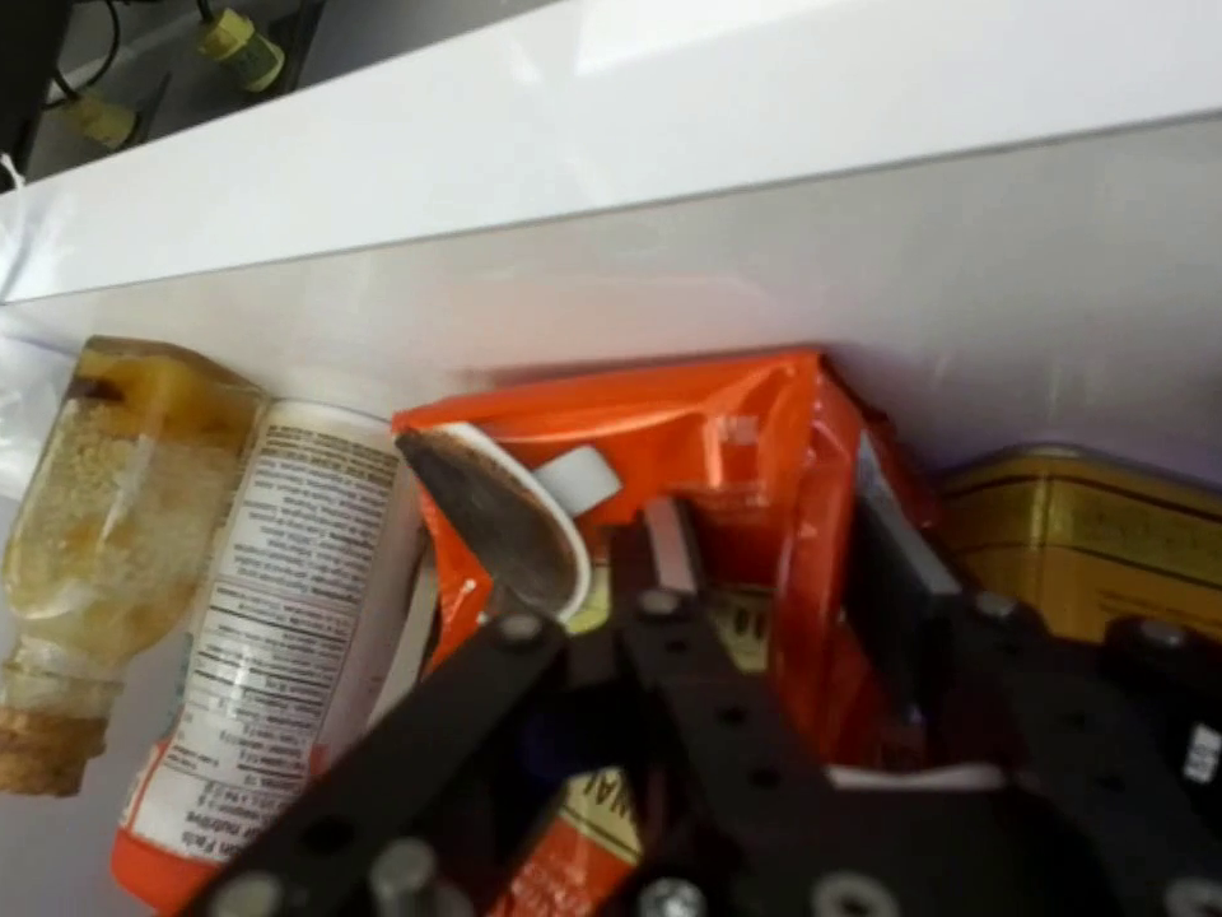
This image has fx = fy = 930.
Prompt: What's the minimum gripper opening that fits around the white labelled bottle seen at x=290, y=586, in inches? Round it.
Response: Around 2 inches

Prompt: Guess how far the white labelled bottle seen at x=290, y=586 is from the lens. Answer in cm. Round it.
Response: Around 26 centimetres

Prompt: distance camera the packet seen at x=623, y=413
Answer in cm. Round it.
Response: Around 17 centimetres

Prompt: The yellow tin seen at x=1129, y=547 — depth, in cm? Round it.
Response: Around 17 centimetres

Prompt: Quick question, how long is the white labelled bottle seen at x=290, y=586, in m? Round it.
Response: Around 0.13 metres

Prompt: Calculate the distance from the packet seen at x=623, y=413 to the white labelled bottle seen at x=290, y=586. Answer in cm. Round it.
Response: Around 13 centimetres

